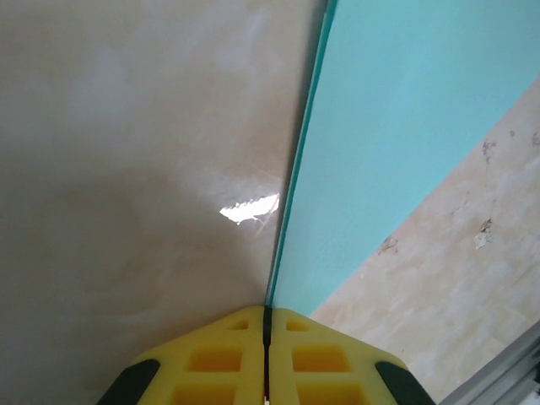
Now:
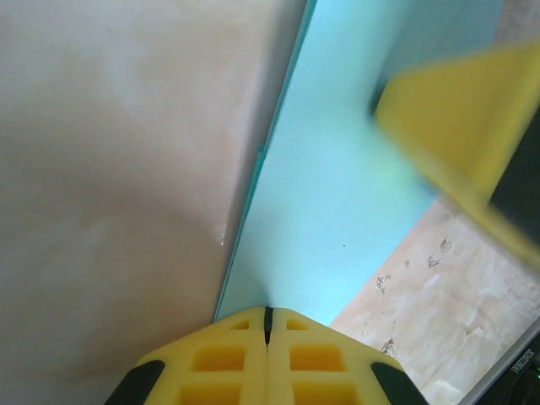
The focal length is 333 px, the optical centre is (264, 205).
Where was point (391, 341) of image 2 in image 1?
[490, 221]
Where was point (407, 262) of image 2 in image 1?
[512, 133]
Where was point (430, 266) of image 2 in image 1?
[534, 144]
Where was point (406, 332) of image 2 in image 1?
[503, 216]
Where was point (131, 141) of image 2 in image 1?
out of view
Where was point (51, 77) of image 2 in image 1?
out of view
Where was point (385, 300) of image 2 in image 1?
[488, 172]
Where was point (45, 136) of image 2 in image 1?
out of view
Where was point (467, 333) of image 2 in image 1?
out of view
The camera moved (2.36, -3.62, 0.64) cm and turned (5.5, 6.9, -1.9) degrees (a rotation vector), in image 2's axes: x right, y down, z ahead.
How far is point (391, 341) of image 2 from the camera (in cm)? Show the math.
Same point in image 1: (490, 221)
Lens distortion: small
Corrected for the turn = (490, 221) rotated by (-5.5, -6.9, 1.9) degrees = (436, 258)
Parallax in y = 258 - 341 = -83 px
Pixels from centre = 258 - 205 = 53 px
Depth = (focal length * move down - pixels from centre * move ahead) / parallax = (333 * (-3.62) - 53 * 0.64) / (-83) = (-1205.46 - 33.92) / (-83) = -1239.38 / (-83) = 14.9 cm
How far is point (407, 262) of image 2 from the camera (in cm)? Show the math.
Same point in image 1: (512, 133)
Lens distortion: small
Corrected for the turn = (512, 133) rotated by (-5.5, -6.9, 1.9) degrees = (453, 177)
Parallax in y = 177 - 262 = -85 px
Pixels from centre = 177 - 205 = -28 px
Depth = (focal length * move down - pixels from centre * move ahead) / parallax = (333 * (-3.62) - (-28) * 0.64) / (-85) = (-1205.46 - (-17.92)) / (-85) = -1187.54 / (-85) = 14.0 cm
